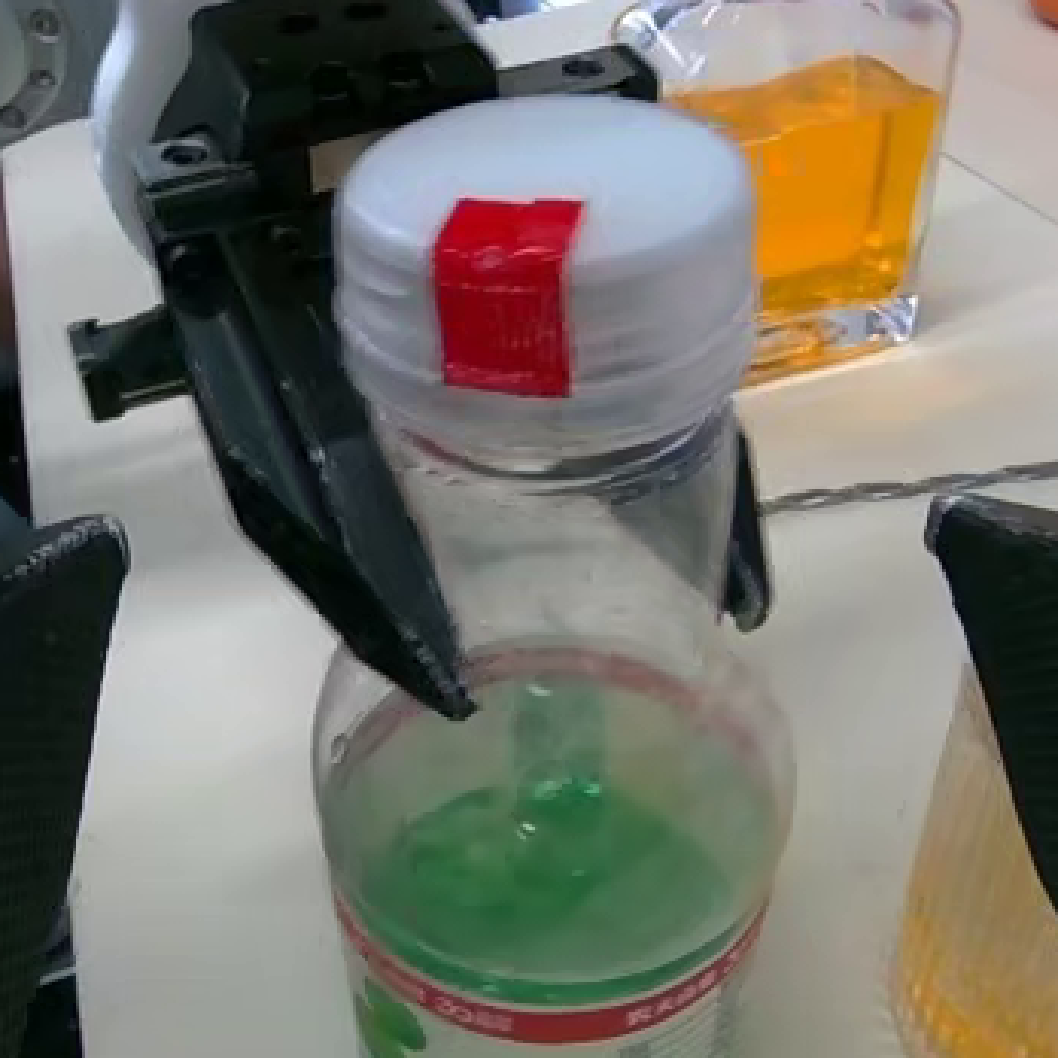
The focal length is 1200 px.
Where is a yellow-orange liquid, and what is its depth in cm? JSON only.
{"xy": [837, 135], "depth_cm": 35.2}
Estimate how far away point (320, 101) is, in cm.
15.8
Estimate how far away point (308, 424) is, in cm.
13.1
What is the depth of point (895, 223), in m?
0.374
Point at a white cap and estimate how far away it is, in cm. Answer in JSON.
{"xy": [615, 317], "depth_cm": 8.9}
